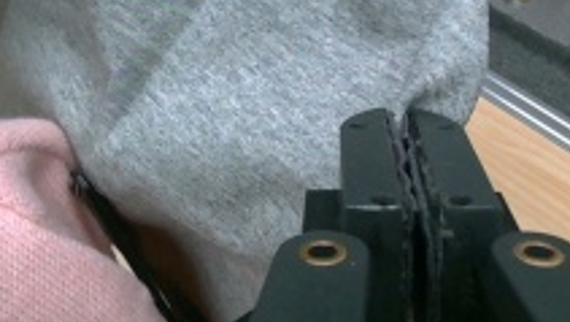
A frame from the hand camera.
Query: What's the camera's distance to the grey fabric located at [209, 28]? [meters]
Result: 0.14 m
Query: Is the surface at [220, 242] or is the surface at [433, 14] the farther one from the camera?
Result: the surface at [220, 242]
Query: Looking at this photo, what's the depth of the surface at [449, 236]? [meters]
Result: 0.08 m
